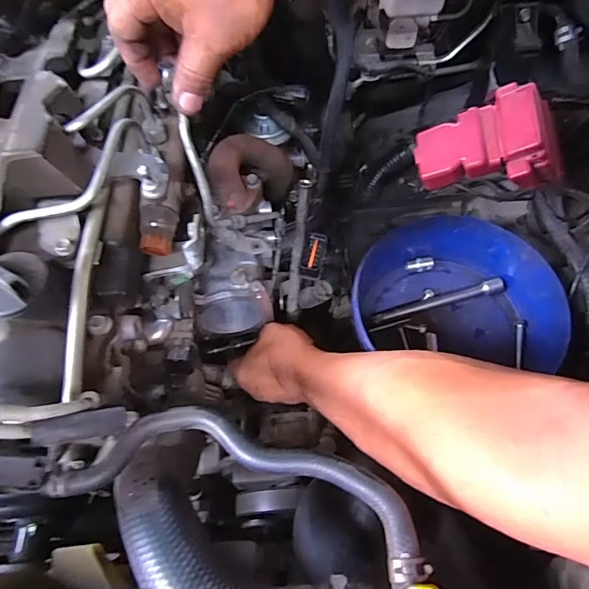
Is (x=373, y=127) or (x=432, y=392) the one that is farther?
(x=373, y=127)

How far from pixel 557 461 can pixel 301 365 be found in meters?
0.227

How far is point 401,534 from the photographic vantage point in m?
0.215

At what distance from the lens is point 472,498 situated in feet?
0.767

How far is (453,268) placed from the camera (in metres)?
0.510

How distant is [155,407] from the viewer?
429 mm

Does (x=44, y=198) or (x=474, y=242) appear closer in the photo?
(x=44, y=198)

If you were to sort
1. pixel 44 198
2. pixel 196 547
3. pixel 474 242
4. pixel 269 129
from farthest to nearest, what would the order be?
1. pixel 269 129
2. pixel 474 242
3. pixel 44 198
4. pixel 196 547

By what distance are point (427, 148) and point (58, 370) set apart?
33.6cm

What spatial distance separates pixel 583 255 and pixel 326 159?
291 mm

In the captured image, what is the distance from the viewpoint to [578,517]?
194mm

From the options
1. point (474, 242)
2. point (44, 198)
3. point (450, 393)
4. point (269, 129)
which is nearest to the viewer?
point (450, 393)

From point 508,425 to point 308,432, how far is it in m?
0.265

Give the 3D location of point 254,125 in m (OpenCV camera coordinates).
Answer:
(-0.052, -0.221, 0.588)

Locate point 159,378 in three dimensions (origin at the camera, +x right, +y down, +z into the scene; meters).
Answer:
(-0.122, 0.078, 0.401)

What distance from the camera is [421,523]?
35.5cm

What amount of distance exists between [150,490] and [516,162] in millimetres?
363

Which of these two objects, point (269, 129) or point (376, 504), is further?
point (269, 129)

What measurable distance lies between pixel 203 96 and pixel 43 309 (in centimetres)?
18.2

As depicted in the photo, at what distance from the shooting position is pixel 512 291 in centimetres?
48.1

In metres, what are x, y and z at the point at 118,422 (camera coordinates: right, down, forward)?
(-0.105, 0.078, 0.264)

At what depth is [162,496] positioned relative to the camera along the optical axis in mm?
268

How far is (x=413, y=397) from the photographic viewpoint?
11.23 inches
